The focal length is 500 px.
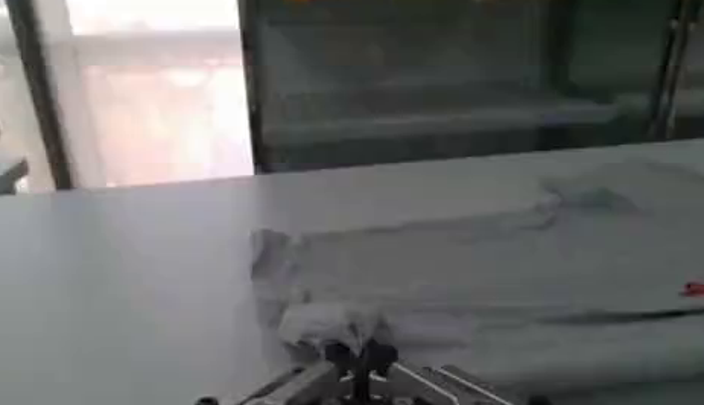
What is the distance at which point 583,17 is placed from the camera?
144.8cm

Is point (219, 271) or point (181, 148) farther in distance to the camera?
point (181, 148)

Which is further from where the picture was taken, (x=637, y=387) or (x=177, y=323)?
(x=177, y=323)

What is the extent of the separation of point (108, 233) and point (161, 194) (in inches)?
4.40

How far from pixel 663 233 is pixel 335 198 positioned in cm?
31.3

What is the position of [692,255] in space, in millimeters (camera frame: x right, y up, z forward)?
(270, -42, 407)

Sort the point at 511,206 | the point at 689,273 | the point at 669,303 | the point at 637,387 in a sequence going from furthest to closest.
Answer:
the point at 511,206
the point at 689,273
the point at 669,303
the point at 637,387

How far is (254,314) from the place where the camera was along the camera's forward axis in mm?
350

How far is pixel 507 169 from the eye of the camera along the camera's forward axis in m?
0.65

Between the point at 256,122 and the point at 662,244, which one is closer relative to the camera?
the point at 662,244

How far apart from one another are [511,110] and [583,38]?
37.5 cm

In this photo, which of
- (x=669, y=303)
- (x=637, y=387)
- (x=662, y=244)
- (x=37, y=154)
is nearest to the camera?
(x=637, y=387)

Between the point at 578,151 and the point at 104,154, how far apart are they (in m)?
1.55

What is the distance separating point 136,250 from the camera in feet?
1.48

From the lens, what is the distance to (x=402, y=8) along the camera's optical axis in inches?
59.03

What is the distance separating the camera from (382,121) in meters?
1.22

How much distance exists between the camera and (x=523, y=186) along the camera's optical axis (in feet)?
1.94

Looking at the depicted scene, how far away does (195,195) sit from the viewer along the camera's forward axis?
0.58 metres

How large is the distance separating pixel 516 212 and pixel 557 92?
1.15m

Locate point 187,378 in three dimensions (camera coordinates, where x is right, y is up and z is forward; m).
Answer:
(-0.098, -0.105, 0.288)

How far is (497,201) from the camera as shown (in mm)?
545

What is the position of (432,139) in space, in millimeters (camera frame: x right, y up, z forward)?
(251, 197, 1612)

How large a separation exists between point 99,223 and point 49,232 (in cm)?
4.8
